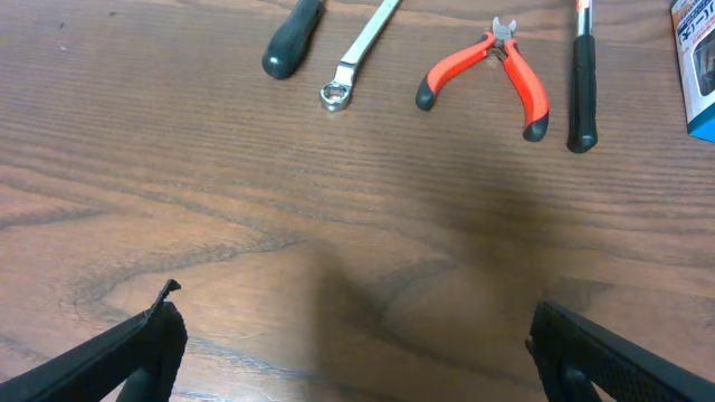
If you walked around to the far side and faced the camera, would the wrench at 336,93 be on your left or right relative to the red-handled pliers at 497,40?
right
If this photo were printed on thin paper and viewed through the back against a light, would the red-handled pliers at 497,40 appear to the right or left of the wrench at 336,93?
left
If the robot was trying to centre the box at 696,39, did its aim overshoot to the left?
yes
